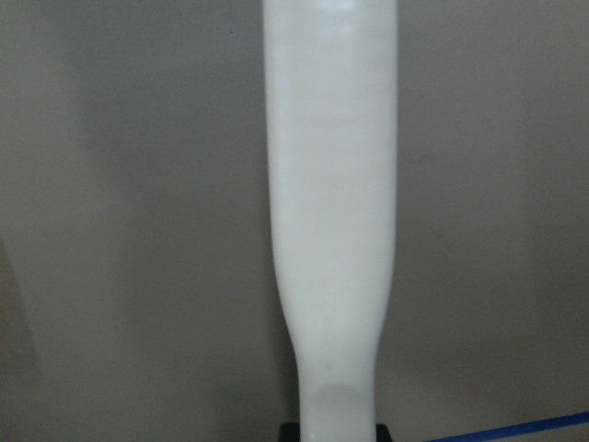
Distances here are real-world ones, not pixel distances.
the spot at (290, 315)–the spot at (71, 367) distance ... 28.0 centimeters
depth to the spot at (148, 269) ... 31.2 centimeters
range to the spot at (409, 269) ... 31.3 centimeters
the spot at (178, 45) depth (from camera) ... 28.0 centimeters
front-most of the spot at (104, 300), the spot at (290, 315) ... the spot at (290, 315)
